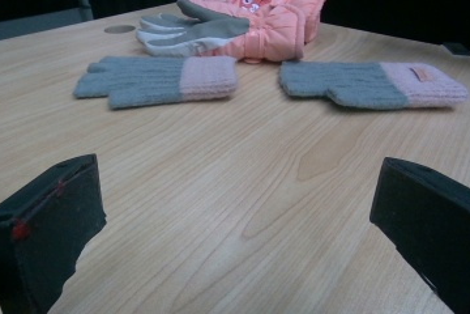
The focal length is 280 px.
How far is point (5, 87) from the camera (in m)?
0.294
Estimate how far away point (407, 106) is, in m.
0.251
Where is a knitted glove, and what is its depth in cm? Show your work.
Location: (384, 87)
Edge pixels: (282, 85), (463, 87)
Apparent size = √((463 - 282)² + (87 - 85)²) = 181 px
True size ≈ 16.0 cm
Distance = focal length · true size / apparent size = 280 · 16.0 / 181 = 24.8 cm
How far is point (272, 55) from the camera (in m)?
0.321
